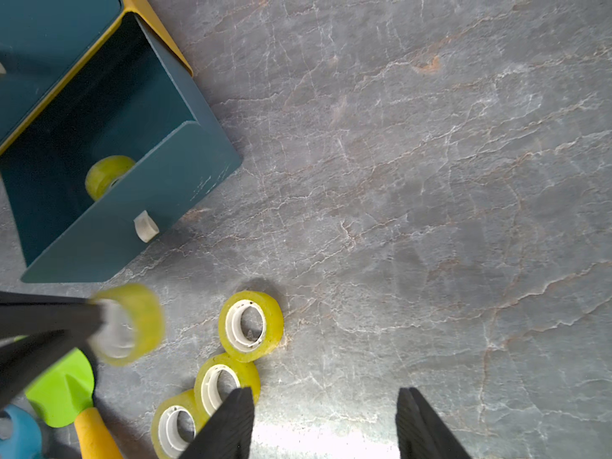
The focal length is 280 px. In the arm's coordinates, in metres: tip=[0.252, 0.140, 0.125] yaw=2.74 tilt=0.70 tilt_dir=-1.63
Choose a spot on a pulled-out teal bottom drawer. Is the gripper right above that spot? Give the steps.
Pulled-out teal bottom drawer: at (130, 107)
Going straight down, the gripper lands at: (366, 353)
Gap right in the image ≈ -0.247 m
Gap up in the image ≈ 0.222 m
Image right, in the arm's axes = (cos(yaw), sin(yaw)) = (cos(2.74), sin(2.74)) = (-0.920, 0.391)
Image up, in the arm's axes = (-sin(yaw), cos(yaw)) = (-0.391, -0.920)
Move = gap right × image right + gap up × image up = -0.247 × (-0.920, 0.391) + 0.222 × (-0.391, -0.920) = (0.140, -0.301) m
Goal = tip + move = (0.252, 0.140) + (0.140, -0.301) = (0.392, -0.161) m
Length of the move = √(0.140² + (-0.301)²) = 0.332 m
Lined up (within 0.02 m)? 0.332 ≥ 0.02, so no
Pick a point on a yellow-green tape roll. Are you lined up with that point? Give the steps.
Yellow-green tape roll: at (169, 444)
Going straight down, the gripper lands at: (366, 353)
Gap right in the image ≈ -0.155 m
Gap up in the image ≈ -0.070 m
Image right, in the arm's axes = (cos(yaw), sin(yaw)) = (cos(2.74), sin(2.74)) = (-0.920, 0.391)
Image up, in the arm's axes = (-sin(yaw), cos(yaw)) = (-0.391, -0.920)
Move = gap right × image right + gap up × image up = -0.155 × (-0.920, 0.391) + (-0.070) × (-0.391, -0.920) = (0.170, 0.004) m
Goal = tip + move = (0.252, 0.140) + (0.170, 0.004) = (0.422, 0.144) m
Length of the move = √(0.170² + 0.004²) = 0.170 m
Lined up (within 0.02 m)? 0.170 ≥ 0.02, so no
